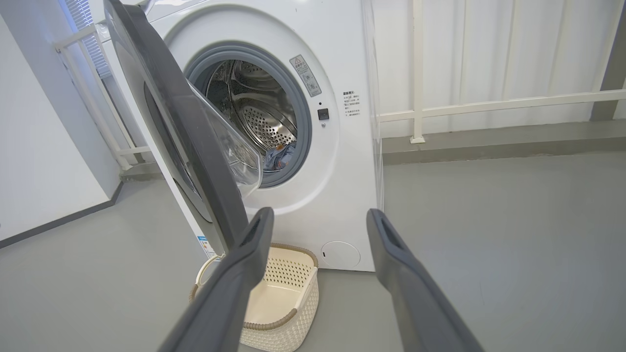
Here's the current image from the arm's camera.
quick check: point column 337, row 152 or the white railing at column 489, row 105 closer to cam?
point column 337, row 152

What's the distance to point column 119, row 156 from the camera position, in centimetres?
176.9 cm

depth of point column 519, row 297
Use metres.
0.505 m

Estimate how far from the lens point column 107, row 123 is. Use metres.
1.713 m

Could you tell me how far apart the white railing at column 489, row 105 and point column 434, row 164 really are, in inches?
14.3 in

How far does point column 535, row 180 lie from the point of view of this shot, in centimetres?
87.1 cm

